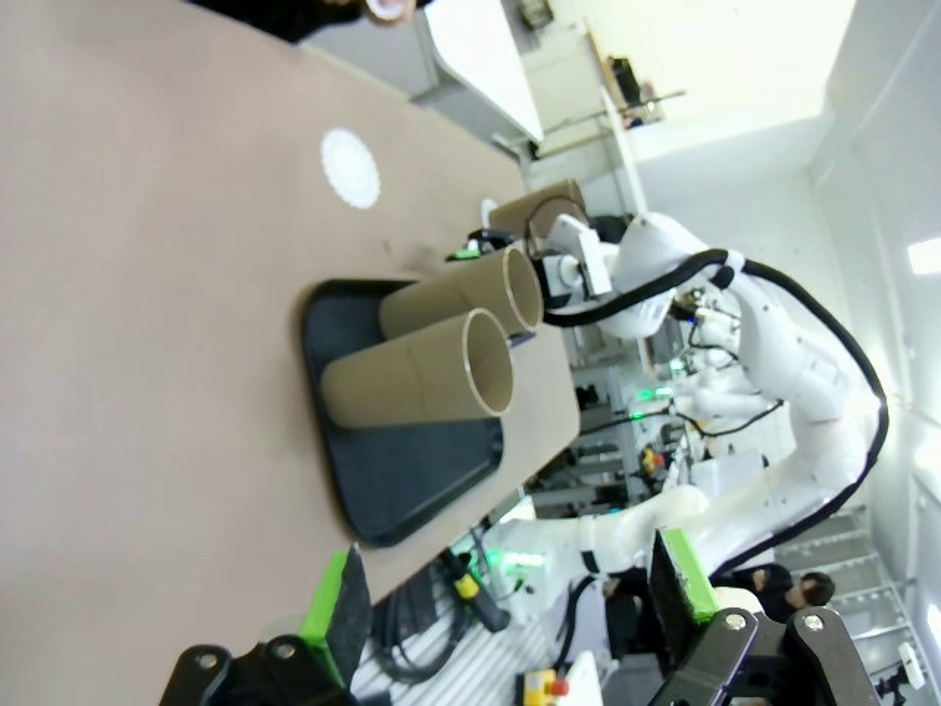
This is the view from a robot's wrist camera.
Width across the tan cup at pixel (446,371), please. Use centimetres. approx. 7.1 centimetres
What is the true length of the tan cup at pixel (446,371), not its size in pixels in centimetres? approx. 17.0 centimetres
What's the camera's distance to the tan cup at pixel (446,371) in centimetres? approx. 39.1 centimetres
